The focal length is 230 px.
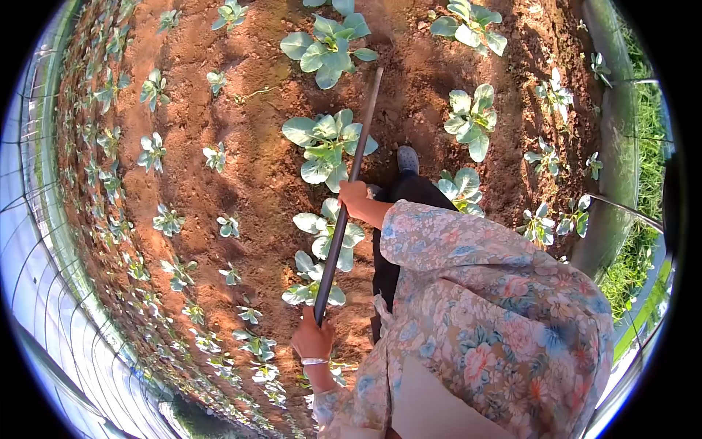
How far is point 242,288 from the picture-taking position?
145.5 cm

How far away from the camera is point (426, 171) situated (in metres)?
1.085

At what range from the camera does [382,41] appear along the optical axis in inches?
33.26

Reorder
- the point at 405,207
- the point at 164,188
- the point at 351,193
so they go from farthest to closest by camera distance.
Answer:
the point at 164,188 > the point at 351,193 > the point at 405,207

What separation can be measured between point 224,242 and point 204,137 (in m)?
0.696

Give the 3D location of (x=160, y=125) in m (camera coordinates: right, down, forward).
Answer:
(-1.166, -0.547, 1.052)

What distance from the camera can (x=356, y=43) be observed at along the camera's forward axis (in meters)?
0.851

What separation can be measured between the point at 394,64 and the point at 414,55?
0.133 meters

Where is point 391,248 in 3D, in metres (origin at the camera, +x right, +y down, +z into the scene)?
(0.103, 0.076, 0.417)

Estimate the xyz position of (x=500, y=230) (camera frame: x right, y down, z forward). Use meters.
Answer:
(0.207, 0.027, 0.231)

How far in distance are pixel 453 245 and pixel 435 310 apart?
0.313 feet

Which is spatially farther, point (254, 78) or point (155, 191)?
point (155, 191)

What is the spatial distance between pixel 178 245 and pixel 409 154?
1.712m

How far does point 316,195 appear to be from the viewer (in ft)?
3.807

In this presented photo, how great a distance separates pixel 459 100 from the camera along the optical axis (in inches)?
30.82

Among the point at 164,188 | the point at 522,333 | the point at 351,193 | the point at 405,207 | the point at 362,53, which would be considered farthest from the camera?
the point at 164,188

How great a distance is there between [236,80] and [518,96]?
5.104 ft

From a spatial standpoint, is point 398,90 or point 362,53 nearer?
point 362,53

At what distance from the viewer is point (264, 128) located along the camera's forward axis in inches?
43.86

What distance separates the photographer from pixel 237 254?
1362 millimetres

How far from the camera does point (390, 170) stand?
1133 millimetres

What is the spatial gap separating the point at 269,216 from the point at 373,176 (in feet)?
2.141
